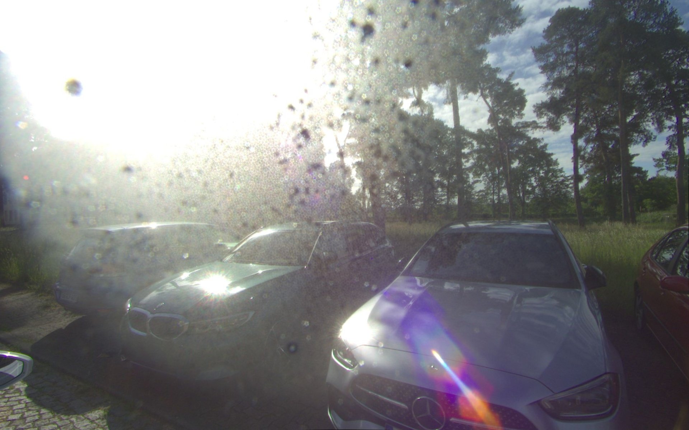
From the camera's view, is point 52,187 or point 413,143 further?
point 52,187

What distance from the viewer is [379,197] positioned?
1431cm

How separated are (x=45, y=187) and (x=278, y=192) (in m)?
69.6

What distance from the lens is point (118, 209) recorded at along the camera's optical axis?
182ft

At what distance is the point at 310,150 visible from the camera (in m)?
23.3

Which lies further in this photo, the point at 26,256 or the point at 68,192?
the point at 68,192

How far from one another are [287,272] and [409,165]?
5164 cm

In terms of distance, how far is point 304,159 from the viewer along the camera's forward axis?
23106mm

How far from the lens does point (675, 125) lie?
3250cm

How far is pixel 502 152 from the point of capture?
137ft

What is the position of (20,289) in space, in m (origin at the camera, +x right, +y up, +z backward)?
(-6.86, -1.37, -7.44)

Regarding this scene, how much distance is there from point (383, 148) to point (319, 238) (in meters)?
6.14

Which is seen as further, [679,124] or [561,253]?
[679,124]

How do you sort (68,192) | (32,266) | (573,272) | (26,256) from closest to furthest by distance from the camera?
(573,272), (32,266), (26,256), (68,192)

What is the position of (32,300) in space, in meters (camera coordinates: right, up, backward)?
(-5.70, -1.38, -6.43)

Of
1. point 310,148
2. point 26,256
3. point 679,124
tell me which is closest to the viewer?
point 26,256

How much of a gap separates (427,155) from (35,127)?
121 feet

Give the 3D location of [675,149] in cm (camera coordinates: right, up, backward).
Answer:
(3061, 639, -3267)

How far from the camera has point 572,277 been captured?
289cm

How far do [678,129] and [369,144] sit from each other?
38223mm

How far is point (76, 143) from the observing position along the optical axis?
65.0 feet

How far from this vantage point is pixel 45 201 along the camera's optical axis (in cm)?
6895

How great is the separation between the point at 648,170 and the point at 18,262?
54.1 metres
